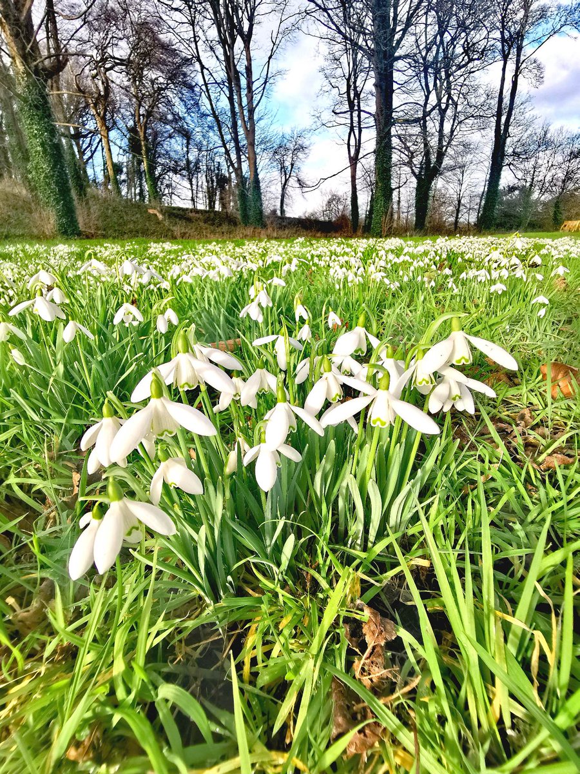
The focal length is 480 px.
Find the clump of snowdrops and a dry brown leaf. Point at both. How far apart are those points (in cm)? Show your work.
Clump of snowdrops: pixel (267, 420), depth ~ 19.1 cm
Dry brown leaf: pixel (352, 720), depth ~ 17.9 cm
Gap in the image plane ~ 11.4 cm
Depth gap = 19.1 - 17.9 = 1.2 cm
Straight-line distance = sqrt(gap in the image plane**2 + depth gap**2) = sqrt(11.4**2 + 1.2**2) = 11.5 cm
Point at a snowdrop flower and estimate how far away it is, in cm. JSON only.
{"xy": [380, 411], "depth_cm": 18.1}
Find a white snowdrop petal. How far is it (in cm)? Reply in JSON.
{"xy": [109, 538], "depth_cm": 15.5}
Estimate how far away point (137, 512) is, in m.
0.157
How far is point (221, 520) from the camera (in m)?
0.219
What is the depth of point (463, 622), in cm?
17.5
